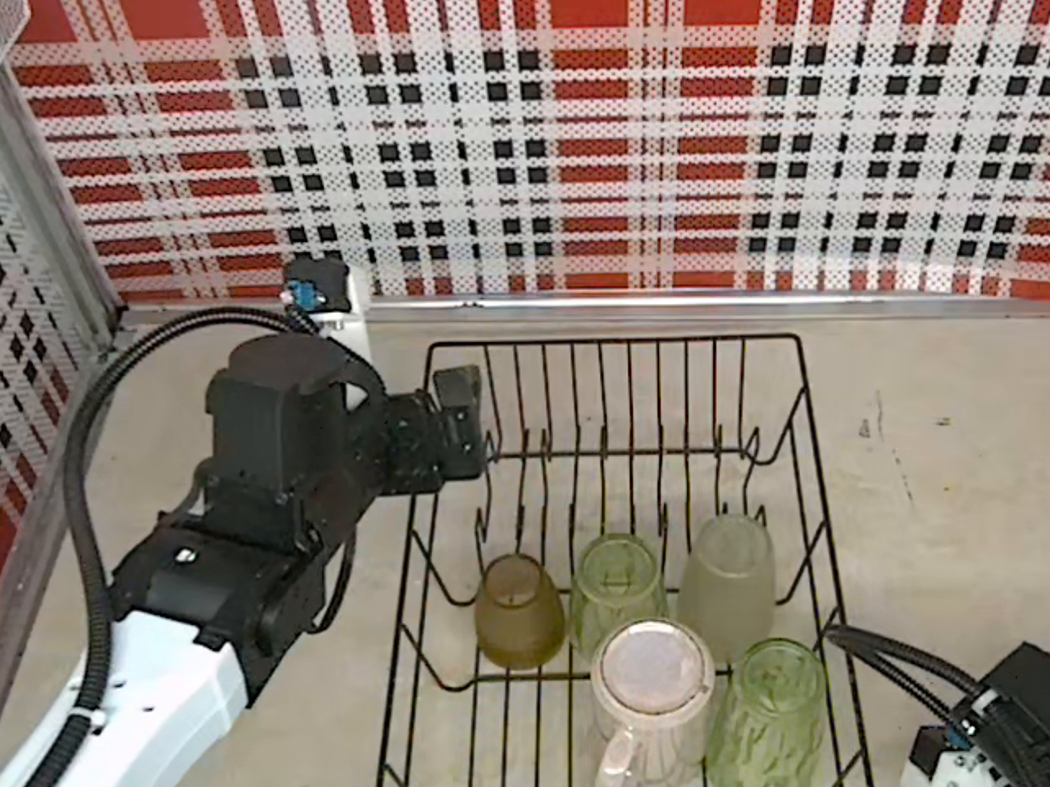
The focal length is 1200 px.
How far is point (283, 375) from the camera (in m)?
0.58
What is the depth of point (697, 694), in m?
0.81
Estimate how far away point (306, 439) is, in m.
0.59
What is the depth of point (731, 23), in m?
1.04
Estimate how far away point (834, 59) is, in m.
1.07
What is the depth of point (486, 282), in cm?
128.5
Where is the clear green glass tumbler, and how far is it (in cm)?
(771, 717), 78.6 cm
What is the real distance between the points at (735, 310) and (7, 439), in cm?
73.7
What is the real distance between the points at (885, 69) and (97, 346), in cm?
84.4
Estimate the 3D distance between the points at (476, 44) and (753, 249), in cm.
36.9
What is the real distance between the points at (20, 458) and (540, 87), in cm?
60.4
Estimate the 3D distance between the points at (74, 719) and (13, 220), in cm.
78.1
